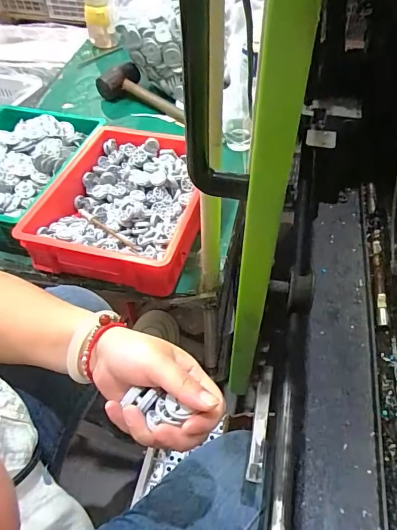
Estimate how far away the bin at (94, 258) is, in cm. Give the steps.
Opposite edges: (12, 229), (200, 229)
True size ≈ 34.4 cm
Apparent size = 200 − 12 = 188 px
Focal length ≈ 400 px
Distance from the camera = focal length × true size / apparent size = 400 × 34.4 / 188 = 73.2 cm
